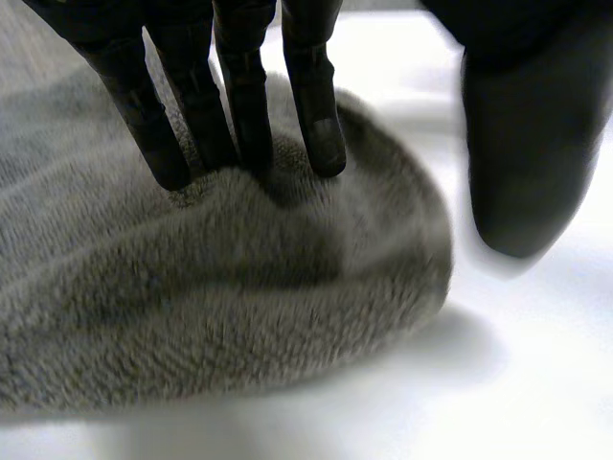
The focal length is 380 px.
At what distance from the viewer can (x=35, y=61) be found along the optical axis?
56.4 cm

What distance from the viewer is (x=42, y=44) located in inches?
22.13
